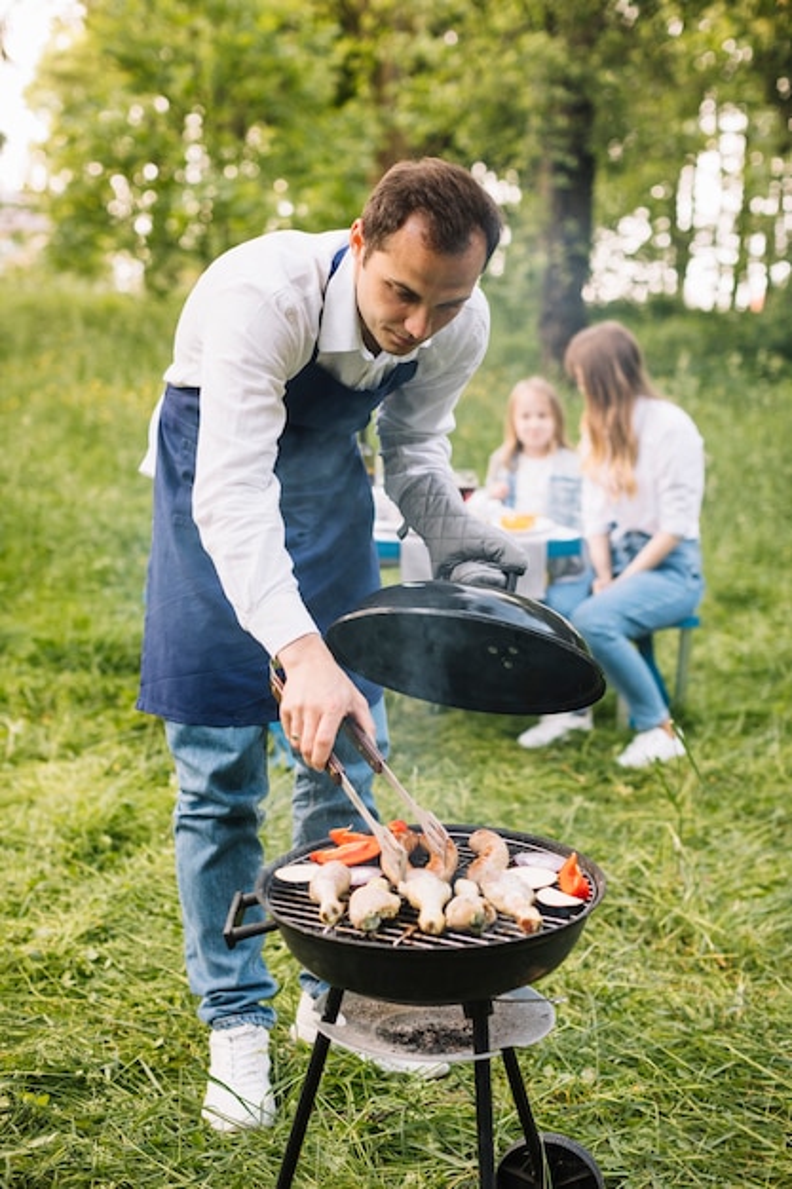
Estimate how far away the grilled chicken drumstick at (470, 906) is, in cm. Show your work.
Edges: (465, 878), (465, 933)
Real span ≈ 9.0 cm
Span in pixels = 933 - 878 = 55 px
Focal length ≈ 1130 px
Distance = focal length · real span / span in pixels = 1130 · 9.0 / 55 = 184.9 cm
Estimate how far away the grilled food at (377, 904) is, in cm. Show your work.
Edges: (350, 923), (394, 891)
Real span ≈ 9.0 cm
Span in pixels = √((394 - 350)² + (923 - 891)²) = 54 px
Distance = focal length · real span / span in pixels = 1130 · 9.0 / 54 = 188.3 cm
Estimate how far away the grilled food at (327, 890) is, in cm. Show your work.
Edges: (337, 861), (327, 926)
Real span ≈ 11.2 cm
Span in pixels = √((337 - 327)² + (926 - 861)²) = 66 px
Distance = focal length · real span / span in pixels = 1130 · 11.2 / 66 = 191.8 cm
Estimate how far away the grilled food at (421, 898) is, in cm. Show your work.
Edges: (424, 869), (425, 933)
Real span ≈ 10.7 cm
Span in pixels = √((425 - 424)² + (933 - 869)²) = 64 px
Distance = focal length · real span / span in pixels = 1130 · 10.7 / 64 = 188.9 cm
